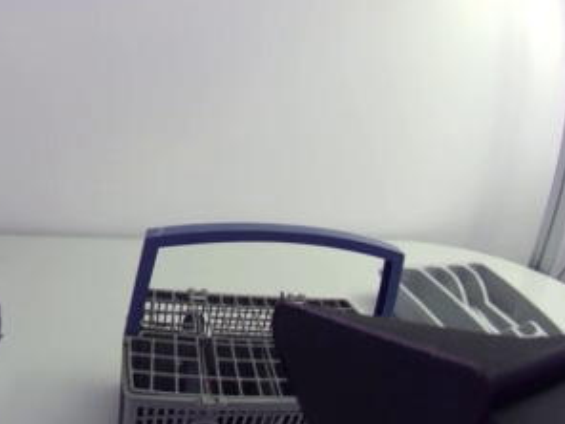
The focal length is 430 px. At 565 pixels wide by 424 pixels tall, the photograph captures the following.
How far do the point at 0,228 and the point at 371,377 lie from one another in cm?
79.0

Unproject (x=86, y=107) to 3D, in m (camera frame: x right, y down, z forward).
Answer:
(-0.326, -0.180, 0.665)

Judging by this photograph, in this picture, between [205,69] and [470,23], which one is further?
[470,23]

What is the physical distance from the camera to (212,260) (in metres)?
0.747

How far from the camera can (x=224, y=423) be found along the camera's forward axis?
27.9 cm

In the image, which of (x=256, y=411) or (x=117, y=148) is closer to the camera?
(x=256, y=411)

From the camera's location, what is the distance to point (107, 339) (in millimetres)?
478

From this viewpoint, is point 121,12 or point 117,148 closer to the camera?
point 121,12

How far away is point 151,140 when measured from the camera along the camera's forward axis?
0.734 m

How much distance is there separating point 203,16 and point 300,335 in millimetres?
716

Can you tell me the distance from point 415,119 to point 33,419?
93.1 cm

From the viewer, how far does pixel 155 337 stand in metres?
0.316

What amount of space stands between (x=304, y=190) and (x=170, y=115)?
0.319 meters

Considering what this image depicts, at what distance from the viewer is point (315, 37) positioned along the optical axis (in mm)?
797

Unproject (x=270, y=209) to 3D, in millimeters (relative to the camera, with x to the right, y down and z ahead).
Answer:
(-25, -6, 883)

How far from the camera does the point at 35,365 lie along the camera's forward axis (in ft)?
1.289

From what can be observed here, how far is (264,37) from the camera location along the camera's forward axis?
75.5 cm

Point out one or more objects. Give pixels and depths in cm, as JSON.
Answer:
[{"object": "basket", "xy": [239, 396], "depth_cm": 27.8}]
